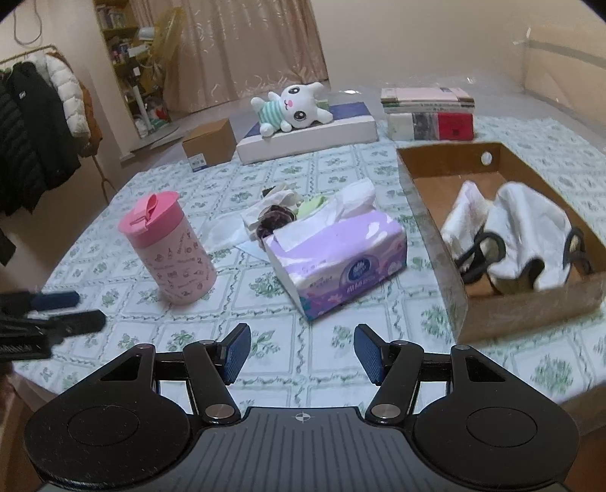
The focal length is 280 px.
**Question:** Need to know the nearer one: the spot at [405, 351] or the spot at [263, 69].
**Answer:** the spot at [405, 351]

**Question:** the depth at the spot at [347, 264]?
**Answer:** 274 millimeters

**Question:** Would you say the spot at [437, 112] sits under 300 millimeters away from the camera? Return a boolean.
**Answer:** false

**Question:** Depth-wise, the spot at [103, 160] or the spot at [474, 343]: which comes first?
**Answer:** the spot at [474, 343]

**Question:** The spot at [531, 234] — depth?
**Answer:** 195 millimeters

